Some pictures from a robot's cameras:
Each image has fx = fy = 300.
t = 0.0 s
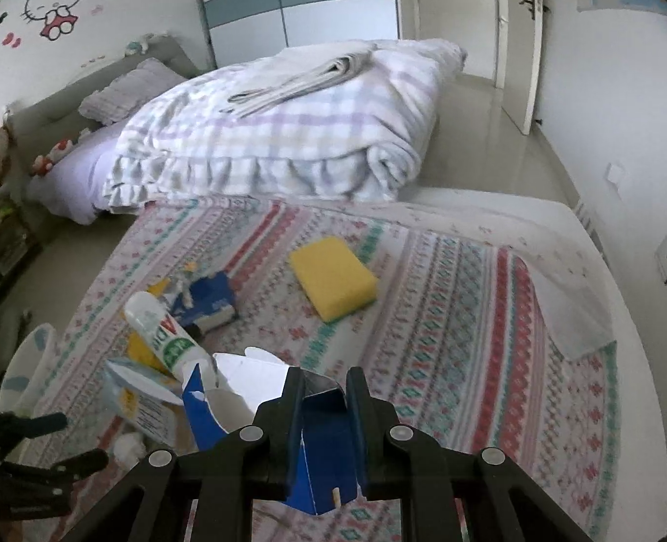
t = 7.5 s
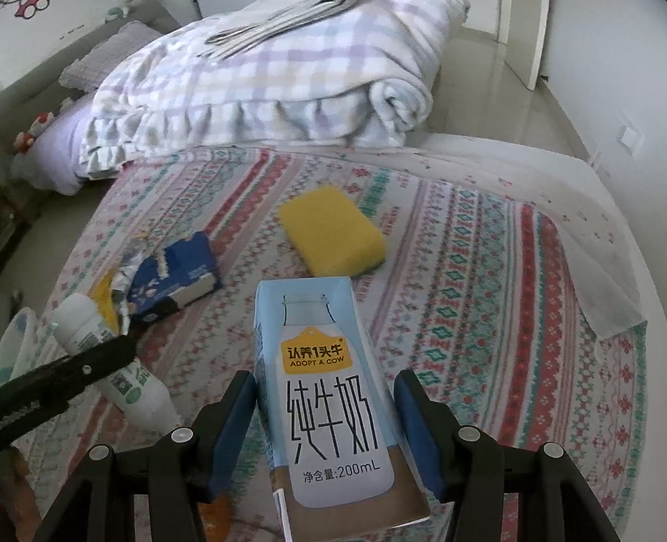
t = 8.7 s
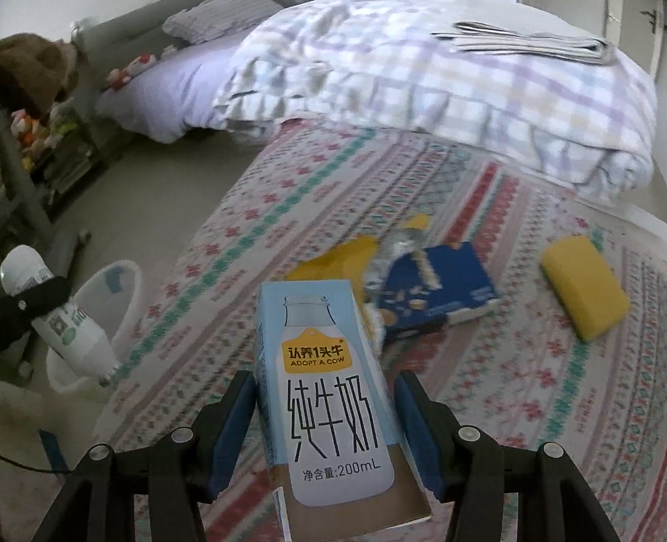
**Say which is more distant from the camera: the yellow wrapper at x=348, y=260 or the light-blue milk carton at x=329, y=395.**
the yellow wrapper

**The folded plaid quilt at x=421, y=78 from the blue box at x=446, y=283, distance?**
24.1 cm

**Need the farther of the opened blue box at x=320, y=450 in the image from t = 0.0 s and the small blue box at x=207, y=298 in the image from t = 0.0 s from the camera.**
the small blue box

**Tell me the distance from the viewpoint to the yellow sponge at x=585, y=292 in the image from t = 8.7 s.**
17.7 cm

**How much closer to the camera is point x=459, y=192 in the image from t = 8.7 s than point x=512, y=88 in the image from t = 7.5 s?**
111.0 cm

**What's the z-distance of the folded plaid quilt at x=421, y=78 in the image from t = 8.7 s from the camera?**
28.1 cm

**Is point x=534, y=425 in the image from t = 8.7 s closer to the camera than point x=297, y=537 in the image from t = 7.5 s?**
no

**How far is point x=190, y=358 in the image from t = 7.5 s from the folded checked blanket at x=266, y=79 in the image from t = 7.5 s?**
29.2 cm

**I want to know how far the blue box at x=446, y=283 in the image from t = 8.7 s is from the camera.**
20.4 cm

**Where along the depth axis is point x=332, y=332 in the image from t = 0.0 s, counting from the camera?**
27.6 cm

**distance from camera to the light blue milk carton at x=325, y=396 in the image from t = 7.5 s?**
9.6 cm

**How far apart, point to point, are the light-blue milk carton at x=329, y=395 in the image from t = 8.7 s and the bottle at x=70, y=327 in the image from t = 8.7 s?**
16.6 cm

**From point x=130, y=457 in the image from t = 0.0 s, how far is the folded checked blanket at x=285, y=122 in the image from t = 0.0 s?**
40.5 cm

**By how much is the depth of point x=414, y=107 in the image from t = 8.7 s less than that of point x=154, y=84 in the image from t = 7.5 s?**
6.7 cm

